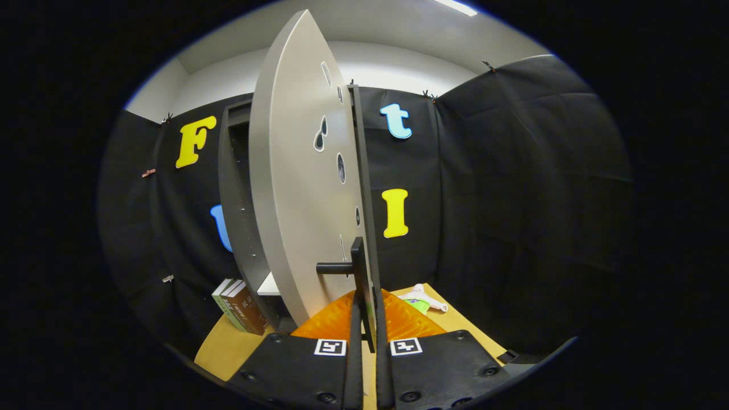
ok so the black bar handle near <357, 265> and the surface at <442, 246>, which one is further away from the camera in this shot
Answer in a sentence.
Answer:
The surface at <442, 246> is more distant.
ok so the surface at <422, 270> and the surface at <462, 151>, which one is further away from the camera in this shot
Answer in a sentence.
Answer:
The surface at <422, 270> is more distant.
ok so the surface at <418, 79> and the surface at <516, 209>, which one is further away from the camera in this shot
Answer in a sentence.
Answer:
The surface at <418, 79> is more distant.
what depth is the surface at <442, 165> at
I need it in m. Answer in a sentence.
Answer:
Its depth is about 1.006 m.
